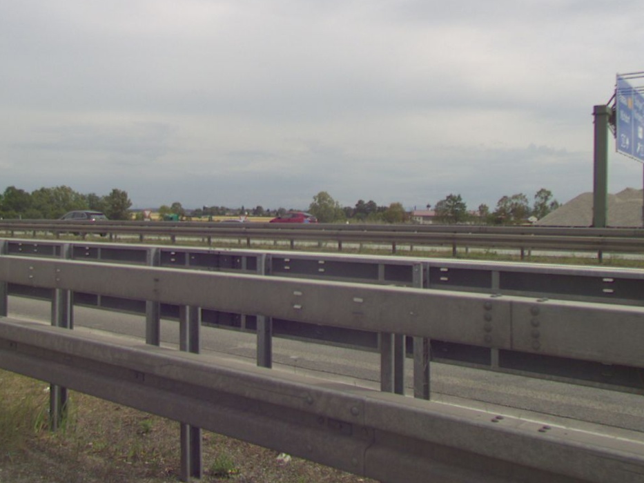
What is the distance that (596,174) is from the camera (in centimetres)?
3723

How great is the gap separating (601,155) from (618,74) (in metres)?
4.67

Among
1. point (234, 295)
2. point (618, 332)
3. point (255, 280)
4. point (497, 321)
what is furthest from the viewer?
point (234, 295)

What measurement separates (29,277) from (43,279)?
793mm

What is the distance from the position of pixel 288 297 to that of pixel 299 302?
69 centimetres

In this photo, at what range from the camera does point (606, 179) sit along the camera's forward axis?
3698 cm

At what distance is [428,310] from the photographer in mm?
10380

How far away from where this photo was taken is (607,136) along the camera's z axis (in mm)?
37015

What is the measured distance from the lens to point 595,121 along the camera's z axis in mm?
37119

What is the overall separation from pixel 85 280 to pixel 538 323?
9.21 m

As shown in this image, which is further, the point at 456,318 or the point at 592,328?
the point at 456,318

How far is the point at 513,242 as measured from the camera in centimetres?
1998

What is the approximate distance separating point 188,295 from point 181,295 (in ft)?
0.44

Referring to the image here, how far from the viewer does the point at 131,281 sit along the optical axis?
14049 millimetres

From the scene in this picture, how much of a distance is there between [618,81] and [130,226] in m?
26.8

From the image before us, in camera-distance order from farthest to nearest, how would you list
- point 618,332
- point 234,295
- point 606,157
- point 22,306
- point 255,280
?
point 606,157 > point 234,295 > point 22,306 > point 618,332 > point 255,280

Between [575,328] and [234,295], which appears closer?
[575,328]

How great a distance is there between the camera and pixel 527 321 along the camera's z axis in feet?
30.9

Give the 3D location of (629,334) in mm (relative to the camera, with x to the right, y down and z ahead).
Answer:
(3591, 1051, 8712)

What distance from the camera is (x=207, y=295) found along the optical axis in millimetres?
11758

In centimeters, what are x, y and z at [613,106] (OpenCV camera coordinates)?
(1539, -705, 3846)

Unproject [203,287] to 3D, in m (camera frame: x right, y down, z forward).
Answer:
(-2.30, 0.85, 13.09)

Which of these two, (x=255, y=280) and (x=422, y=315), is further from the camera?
(x=422, y=315)
